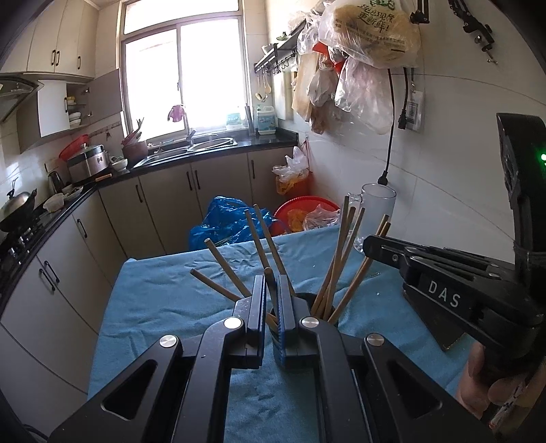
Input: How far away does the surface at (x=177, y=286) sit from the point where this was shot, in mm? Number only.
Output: 404
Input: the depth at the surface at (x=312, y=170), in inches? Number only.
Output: 47.6
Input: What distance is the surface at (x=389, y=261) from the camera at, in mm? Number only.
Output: 135
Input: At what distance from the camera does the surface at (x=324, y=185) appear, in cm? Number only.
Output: 109.9
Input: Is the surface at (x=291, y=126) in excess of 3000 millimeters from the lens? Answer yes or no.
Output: No
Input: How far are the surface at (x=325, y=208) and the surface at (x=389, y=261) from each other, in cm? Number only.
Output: 80.6
